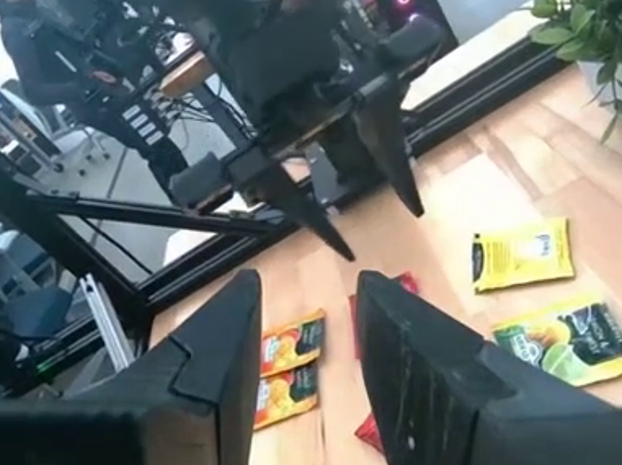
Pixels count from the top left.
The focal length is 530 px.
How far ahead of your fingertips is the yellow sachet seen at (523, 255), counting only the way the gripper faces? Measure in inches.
11.5 inches

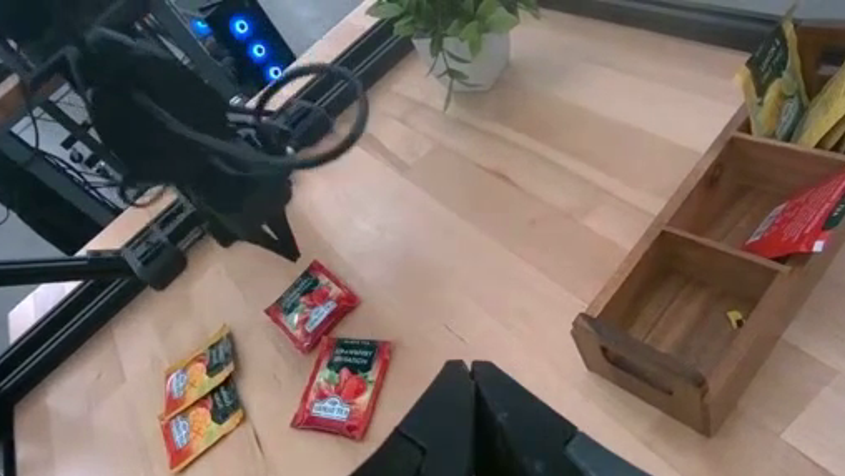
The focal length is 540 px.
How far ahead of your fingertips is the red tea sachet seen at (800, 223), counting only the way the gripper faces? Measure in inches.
6.9 inches

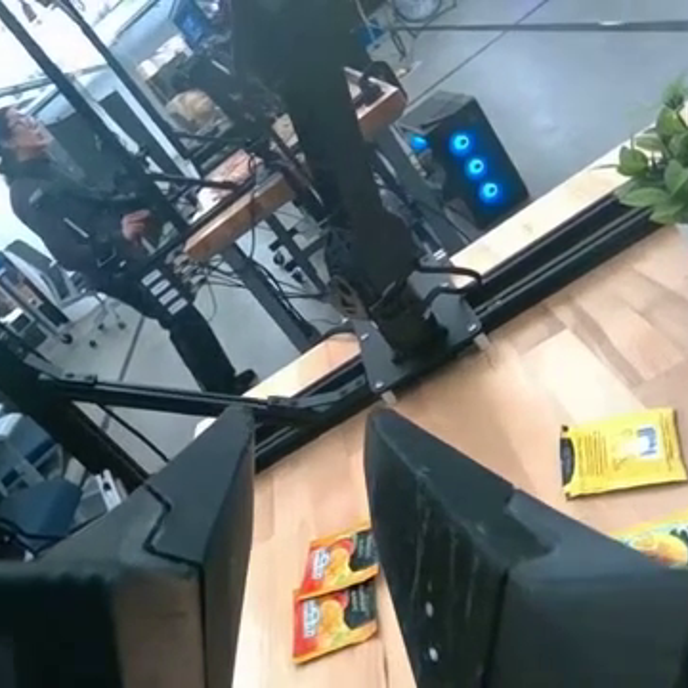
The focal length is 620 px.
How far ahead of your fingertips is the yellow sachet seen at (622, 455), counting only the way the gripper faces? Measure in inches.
10.6 inches

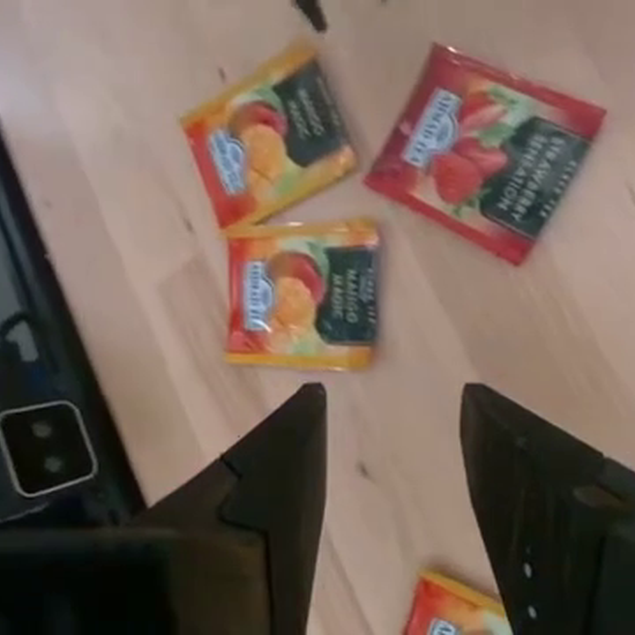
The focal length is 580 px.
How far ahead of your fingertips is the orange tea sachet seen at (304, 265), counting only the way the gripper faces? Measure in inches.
6.0 inches

